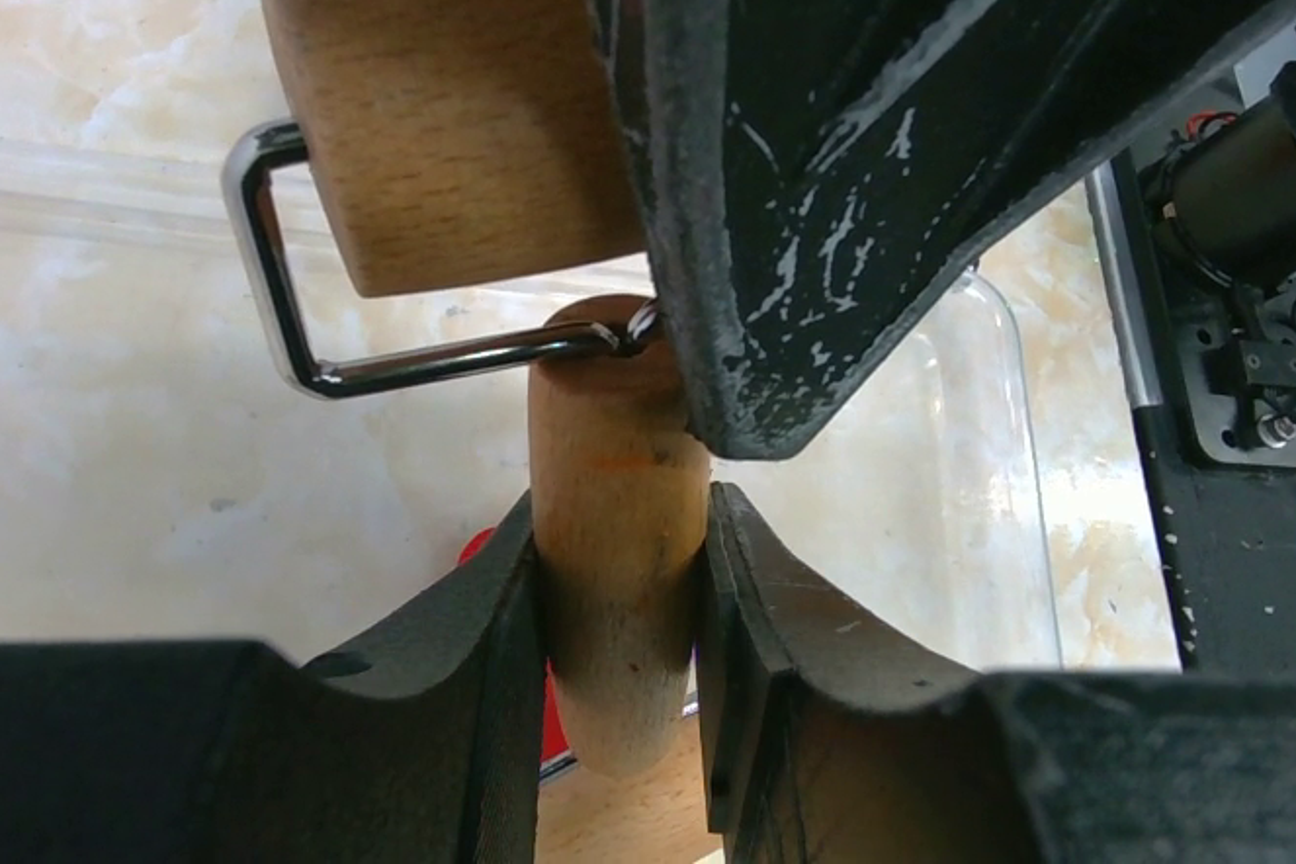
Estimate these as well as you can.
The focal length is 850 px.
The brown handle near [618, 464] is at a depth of one hundred four millimetres.
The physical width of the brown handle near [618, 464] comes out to twenty-one millimetres.
